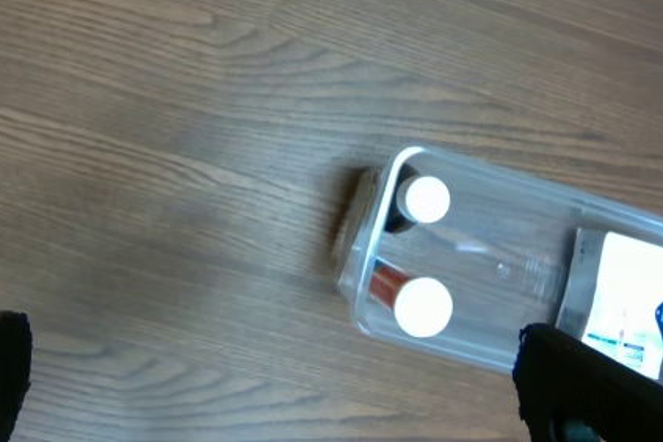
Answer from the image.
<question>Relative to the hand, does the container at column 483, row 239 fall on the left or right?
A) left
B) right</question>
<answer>B</answer>
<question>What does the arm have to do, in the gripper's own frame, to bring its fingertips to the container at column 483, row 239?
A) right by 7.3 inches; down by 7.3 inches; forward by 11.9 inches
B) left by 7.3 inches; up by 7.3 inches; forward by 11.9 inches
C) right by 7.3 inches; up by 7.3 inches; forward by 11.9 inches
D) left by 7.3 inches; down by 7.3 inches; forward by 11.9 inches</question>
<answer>A</answer>
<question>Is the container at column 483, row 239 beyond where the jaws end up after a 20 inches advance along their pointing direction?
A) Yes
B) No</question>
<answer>B</answer>
